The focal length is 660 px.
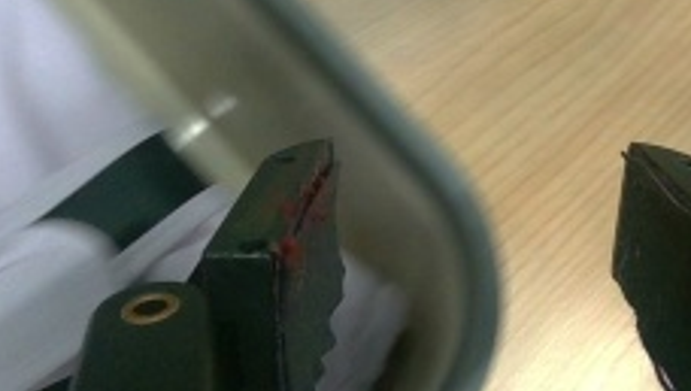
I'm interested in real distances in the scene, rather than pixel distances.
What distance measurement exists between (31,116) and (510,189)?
15.1cm

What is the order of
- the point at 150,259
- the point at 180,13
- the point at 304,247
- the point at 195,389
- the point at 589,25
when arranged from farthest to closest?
the point at 589,25 > the point at 180,13 > the point at 150,259 > the point at 304,247 > the point at 195,389

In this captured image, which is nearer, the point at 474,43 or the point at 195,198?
the point at 195,198

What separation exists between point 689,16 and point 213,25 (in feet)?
0.65

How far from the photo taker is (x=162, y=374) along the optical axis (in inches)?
2.51

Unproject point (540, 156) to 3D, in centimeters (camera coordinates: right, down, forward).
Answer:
(7.2, -1.5, 23.5)

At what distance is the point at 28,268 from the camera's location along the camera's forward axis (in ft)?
0.36

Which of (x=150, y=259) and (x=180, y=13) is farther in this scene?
(x=180, y=13)

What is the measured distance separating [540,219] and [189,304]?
0.574 ft

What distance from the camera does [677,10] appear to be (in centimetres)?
26.9

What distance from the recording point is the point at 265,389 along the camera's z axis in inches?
3.11

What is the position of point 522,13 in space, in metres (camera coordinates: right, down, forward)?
(0.071, -0.073, 0.256)

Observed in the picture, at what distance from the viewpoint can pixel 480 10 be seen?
253mm

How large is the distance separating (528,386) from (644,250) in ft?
0.41

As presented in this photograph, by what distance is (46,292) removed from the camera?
0.11 meters

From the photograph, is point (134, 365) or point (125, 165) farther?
point (125, 165)

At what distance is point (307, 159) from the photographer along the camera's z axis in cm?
10.0

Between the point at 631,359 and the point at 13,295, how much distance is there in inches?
7.38

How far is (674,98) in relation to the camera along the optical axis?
0.831 feet

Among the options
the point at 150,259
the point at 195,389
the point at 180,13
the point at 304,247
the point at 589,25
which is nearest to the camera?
the point at 195,389

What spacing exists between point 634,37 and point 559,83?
0.04 metres

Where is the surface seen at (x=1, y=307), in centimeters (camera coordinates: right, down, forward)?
(-5.1, 1.7, 10.5)

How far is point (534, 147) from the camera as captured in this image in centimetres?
23.6
